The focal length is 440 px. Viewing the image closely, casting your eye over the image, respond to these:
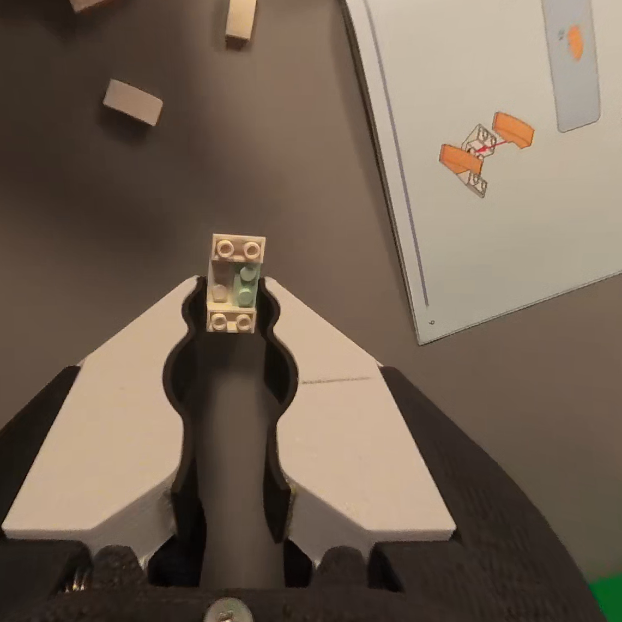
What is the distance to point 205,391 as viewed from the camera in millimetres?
159

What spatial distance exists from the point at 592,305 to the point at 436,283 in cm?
7.2

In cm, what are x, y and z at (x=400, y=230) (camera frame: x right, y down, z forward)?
(3.0, -2.9, 17.0)

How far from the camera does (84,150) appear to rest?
0.13m

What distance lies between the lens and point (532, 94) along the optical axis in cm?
17.5

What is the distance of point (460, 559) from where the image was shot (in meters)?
0.06

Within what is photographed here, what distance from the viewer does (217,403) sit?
16.1cm

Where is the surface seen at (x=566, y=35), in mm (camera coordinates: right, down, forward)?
(85, -95, 174)

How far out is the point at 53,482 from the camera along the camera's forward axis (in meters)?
0.06

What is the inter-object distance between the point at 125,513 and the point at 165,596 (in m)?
0.02

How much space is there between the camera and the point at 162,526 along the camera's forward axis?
6.8 centimetres

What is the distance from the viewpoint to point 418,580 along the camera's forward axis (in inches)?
2.39

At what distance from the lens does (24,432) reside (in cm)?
7.1

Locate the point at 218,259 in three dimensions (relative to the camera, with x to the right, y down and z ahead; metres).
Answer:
(-0.030, -0.016, 0.135)
